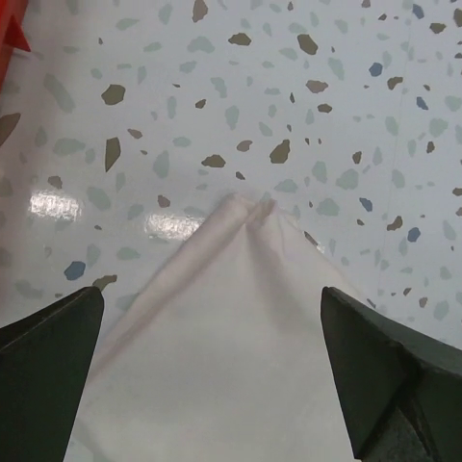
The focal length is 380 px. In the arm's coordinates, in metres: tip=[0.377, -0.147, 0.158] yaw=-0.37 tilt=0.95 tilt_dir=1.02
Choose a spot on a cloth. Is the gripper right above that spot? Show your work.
Cloth: at (212, 371)
Spot straight below the gripper: (171, 281)
Offset right in the picture ≈ 0.033 m
Offset up in the picture ≈ -0.070 m
Picture right, in the arm's axes = (cos(yaw), sin(yaw)) = (cos(-0.37), sin(-0.37)) = (0.932, -0.362)
Picture up, in the arm's axes = (-sin(yaw), cos(yaw)) = (0.362, 0.932)
Move = offset right × picture right + offset up × picture up = 0.033 × (0.932, -0.362) + (-0.070) × (0.362, 0.932) = (0.005, -0.077) m
New position = tip + move = (0.377, -0.147) + (0.005, -0.077) = (0.382, -0.224) m
Length of the move = √(0.005² + (-0.077)²) = 0.077 m
Lined up (within 0.02 m)? 0.077 ≥ 0.02, so no
